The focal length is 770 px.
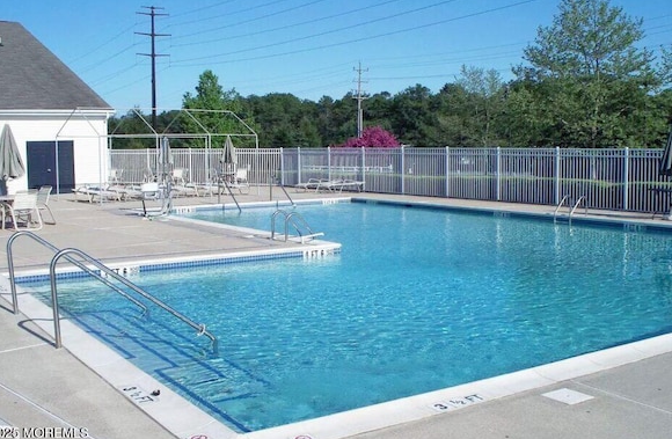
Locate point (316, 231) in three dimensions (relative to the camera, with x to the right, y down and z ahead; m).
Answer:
(-0.45, 0.27, 18.32)

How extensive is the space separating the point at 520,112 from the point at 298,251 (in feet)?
64.6

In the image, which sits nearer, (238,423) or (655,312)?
(238,423)

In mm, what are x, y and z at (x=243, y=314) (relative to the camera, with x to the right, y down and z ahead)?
(-1179, 1216, 9930)

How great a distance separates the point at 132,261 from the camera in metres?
12.3

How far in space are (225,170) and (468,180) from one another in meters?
10.9

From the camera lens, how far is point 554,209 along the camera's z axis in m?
21.4

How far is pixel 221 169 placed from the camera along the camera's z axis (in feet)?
99.3

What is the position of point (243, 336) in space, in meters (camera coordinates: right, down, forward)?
(-1.05, 1.34, 8.89)

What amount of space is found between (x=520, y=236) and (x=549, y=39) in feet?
55.8

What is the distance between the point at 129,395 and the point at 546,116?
1045 inches

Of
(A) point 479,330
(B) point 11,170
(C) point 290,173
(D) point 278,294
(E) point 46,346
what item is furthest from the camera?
(C) point 290,173

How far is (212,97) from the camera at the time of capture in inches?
1741

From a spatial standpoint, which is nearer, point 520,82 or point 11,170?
point 11,170

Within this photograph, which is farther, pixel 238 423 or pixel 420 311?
pixel 420 311

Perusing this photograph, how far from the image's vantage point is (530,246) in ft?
51.9

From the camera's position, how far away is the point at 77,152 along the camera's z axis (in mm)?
28623

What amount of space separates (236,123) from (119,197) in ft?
70.6

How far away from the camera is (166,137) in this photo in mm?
20690

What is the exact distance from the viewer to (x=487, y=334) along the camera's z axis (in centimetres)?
902

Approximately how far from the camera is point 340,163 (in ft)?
101

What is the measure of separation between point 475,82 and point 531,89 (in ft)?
40.9

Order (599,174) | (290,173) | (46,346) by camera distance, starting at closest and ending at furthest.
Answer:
(46,346)
(599,174)
(290,173)
